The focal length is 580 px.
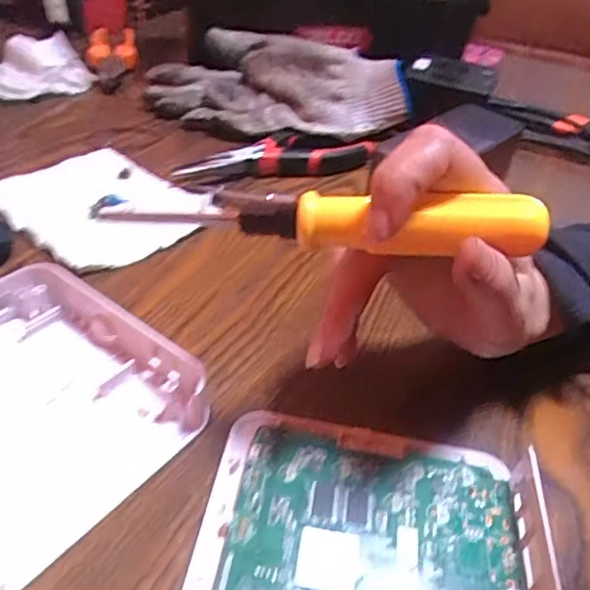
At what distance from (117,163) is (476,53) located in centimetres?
48.4

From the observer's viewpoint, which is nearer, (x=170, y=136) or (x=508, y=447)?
(x=508, y=447)

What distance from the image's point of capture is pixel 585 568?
8.67 inches

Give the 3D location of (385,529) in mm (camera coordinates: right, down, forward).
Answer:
(34, 87, 216)

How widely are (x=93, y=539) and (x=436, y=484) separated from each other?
132 mm

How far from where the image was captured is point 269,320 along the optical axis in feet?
1.04

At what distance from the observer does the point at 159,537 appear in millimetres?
217

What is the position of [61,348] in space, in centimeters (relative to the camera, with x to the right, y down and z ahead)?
(-11.7, 2.7, 29.0)

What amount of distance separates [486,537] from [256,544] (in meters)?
0.09

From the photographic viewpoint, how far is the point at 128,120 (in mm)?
479

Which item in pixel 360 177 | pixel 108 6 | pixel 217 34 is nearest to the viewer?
pixel 360 177

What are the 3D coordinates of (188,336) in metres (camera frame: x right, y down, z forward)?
(-0.055, 0.021, 0.300)

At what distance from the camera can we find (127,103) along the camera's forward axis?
492 mm

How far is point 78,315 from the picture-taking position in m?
0.29

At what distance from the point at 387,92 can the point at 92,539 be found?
0.41 meters

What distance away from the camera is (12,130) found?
0.44 meters

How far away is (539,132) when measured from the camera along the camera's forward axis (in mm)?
505

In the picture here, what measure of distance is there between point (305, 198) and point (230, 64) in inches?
14.48

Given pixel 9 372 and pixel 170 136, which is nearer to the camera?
pixel 9 372

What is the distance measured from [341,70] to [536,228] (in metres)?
0.36

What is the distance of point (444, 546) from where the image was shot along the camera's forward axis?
0.21 m

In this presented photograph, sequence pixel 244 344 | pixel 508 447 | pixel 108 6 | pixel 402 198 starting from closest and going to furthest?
1. pixel 402 198
2. pixel 508 447
3. pixel 244 344
4. pixel 108 6

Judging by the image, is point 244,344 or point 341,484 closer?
point 341,484
